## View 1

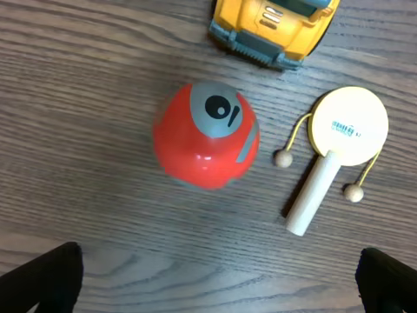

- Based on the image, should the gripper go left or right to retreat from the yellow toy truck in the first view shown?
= left
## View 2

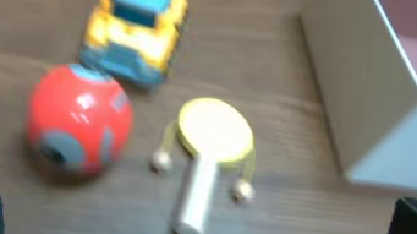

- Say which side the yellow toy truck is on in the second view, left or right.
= left
